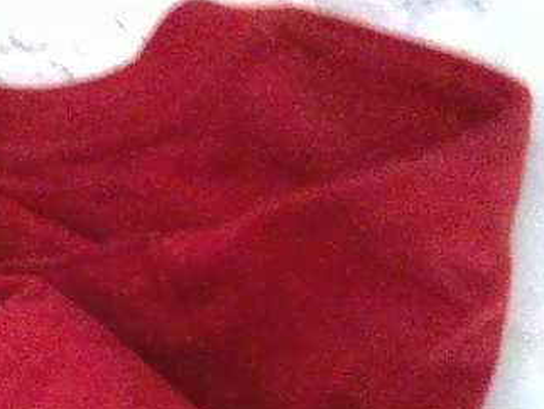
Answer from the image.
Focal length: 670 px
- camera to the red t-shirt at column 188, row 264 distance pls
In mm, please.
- About 181 millimeters from the camera.
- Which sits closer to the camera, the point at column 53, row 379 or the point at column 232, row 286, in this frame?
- Looks like the point at column 53, row 379.
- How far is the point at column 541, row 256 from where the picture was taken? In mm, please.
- Somewhere near 161 millimeters.
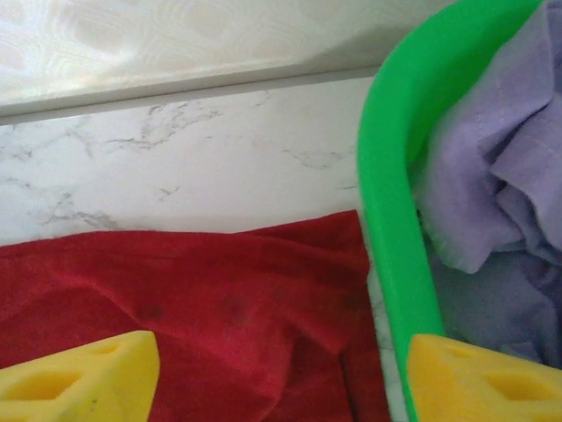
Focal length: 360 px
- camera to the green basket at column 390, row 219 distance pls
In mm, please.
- About 122 millimeters from the camera.
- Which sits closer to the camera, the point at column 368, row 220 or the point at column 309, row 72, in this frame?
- Looks like the point at column 368, row 220.
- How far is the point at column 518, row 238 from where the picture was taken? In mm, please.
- Somewhere near 141 millimeters.
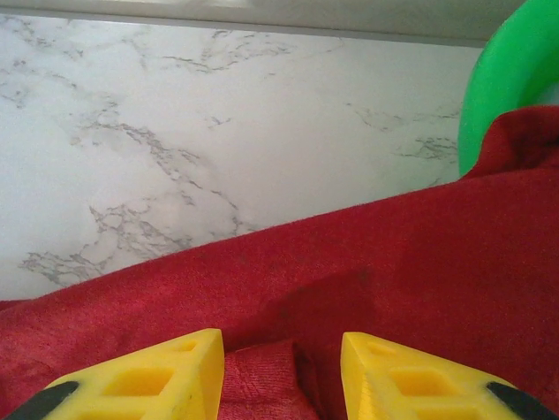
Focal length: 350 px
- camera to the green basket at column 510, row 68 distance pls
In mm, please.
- About 114 millimeters from the camera.
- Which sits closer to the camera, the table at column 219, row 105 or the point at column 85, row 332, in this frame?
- Looks like the point at column 85, row 332.
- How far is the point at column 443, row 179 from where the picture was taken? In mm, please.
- Somewhere near 205 millimeters.
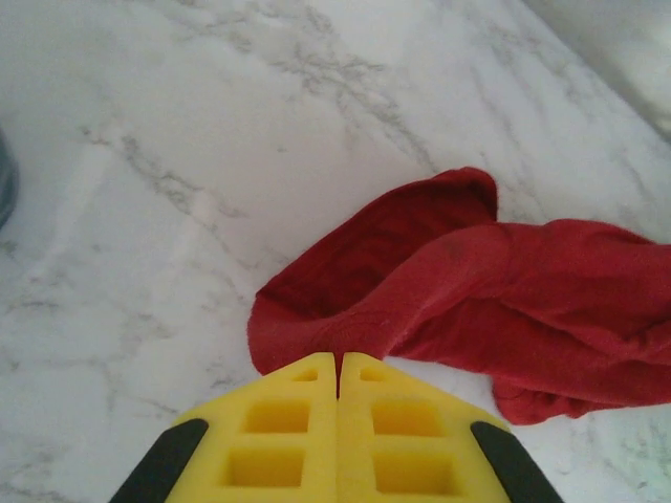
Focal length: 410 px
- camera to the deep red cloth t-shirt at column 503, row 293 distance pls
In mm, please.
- About 304 millimeters from the camera.
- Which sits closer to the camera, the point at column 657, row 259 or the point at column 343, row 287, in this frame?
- Looks like the point at column 343, row 287.
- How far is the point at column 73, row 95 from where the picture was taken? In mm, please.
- Somewhere near 214 millimeters.
